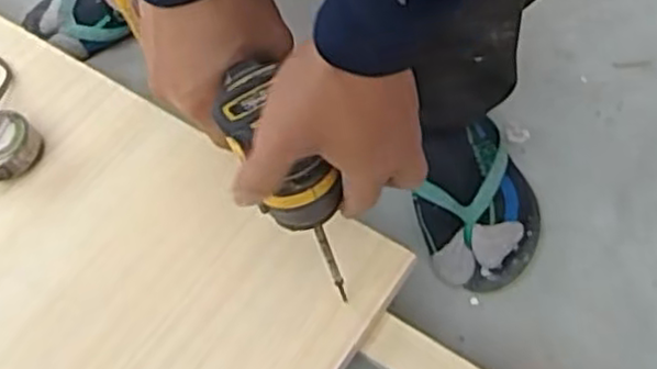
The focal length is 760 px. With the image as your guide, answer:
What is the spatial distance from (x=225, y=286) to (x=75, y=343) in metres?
0.122

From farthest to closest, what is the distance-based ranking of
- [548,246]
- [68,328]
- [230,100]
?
[548,246]
[68,328]
[230,100]

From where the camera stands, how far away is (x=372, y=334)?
2.037 ft

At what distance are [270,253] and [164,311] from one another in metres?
0.093

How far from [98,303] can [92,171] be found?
5.07 inches

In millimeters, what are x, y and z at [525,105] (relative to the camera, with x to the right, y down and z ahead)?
(211, -84, 793)

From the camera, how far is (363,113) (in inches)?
15.96

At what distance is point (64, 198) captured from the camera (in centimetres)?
70.6

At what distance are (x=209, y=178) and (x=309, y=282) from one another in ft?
0.441

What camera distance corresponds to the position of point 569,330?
0.679m

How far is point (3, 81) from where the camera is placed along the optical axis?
0.773 metres

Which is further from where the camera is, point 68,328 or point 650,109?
point 650,109

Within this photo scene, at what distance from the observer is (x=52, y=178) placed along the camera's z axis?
0.719 m

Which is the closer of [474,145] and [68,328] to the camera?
[68,328]

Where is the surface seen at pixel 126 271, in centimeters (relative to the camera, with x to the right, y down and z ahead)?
(-16.1, 6.9, 65.9)

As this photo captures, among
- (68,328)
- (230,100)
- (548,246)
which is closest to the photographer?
(230,100)

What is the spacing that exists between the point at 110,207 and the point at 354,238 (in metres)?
0.216

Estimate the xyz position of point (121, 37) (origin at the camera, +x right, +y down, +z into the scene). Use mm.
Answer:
(-224, -163, 866)

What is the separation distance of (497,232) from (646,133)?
20.7cm

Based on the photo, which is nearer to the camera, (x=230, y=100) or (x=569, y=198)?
(x=230, y=100)

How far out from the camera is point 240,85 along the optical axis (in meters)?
0.444

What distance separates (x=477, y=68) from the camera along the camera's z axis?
637 mm

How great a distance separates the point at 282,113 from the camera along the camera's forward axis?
38.9 centimetres
